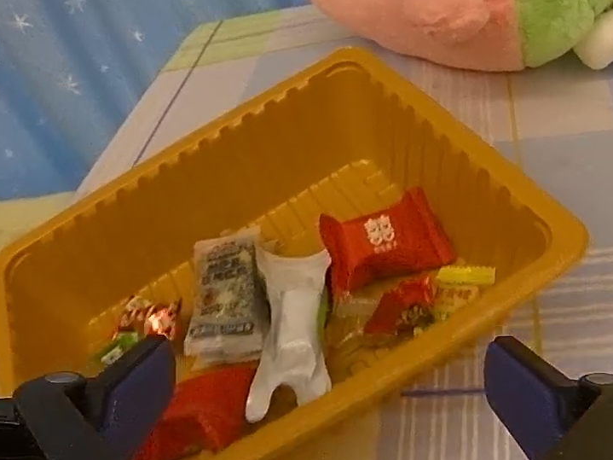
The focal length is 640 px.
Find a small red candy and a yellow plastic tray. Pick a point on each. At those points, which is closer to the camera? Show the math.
Small red candy: pixel (396, 241), depth: about 33.0 cm
Yellow plastic tray: pixel (343, 136), depth: about 40.6 cm
Depths: 33.0 < 40.6
Answer: small red candy
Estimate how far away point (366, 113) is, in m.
0.392
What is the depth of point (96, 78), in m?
0.838
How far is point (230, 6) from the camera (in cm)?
71.5
